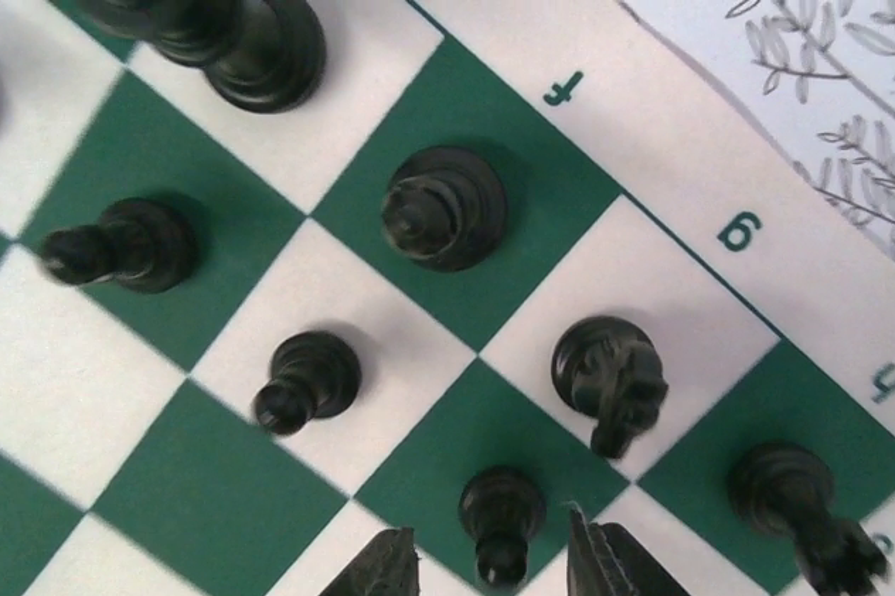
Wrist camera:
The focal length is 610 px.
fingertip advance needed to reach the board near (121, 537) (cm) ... 1.7
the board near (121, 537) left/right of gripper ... left
